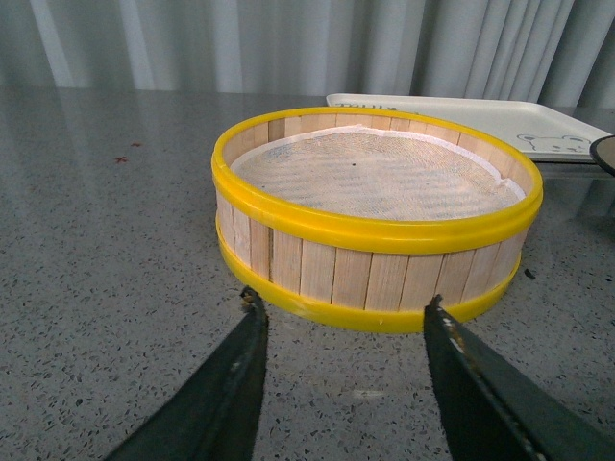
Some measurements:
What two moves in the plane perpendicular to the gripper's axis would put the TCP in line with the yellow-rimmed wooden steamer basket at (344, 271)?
1.0 centimeters to the right; 4.0 centimeters down.
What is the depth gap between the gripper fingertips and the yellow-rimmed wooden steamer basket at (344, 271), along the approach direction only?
Around 7.7 centimeters.
